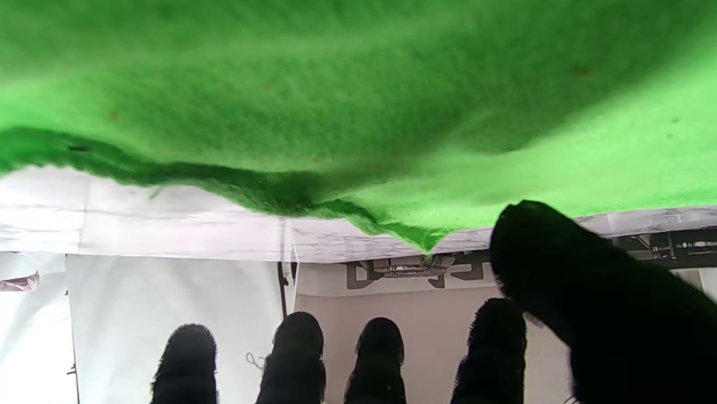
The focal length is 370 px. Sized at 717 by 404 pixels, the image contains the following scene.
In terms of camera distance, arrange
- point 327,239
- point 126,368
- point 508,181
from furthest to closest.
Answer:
1. point 126,368
2. point 327,239
3. point 508,181

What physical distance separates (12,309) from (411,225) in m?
3.39

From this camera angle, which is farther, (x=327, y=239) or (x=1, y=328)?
(x=1, y=328)

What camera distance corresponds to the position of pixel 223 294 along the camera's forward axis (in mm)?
2056

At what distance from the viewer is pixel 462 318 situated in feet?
1.68

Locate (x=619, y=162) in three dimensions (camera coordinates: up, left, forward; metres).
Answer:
(0.013, -0.087, 0.121)

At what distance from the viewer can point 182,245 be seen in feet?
0.87

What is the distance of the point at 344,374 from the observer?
0.55 metres

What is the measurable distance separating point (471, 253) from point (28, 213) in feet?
1.62

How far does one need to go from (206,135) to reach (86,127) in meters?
0.02

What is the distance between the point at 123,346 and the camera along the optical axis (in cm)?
224.8

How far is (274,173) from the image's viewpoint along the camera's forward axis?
0.11 metres

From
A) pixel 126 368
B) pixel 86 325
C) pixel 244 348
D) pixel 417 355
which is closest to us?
pixel 417 355

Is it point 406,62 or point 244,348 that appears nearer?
point 406,62

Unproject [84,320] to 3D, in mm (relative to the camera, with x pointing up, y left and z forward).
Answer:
(-803, 1850, 2433)

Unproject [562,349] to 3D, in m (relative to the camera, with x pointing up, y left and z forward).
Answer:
(-0.199, -0.275, 0.481)

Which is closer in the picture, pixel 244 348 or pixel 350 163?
pixel 350 163

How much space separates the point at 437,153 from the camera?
102 mm

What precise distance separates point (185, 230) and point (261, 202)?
0.363 ft

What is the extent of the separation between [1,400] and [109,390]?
92.9 centimetres

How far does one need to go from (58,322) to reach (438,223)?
3265 mm

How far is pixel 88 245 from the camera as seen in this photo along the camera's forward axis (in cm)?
22.7

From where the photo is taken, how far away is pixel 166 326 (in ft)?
7.05
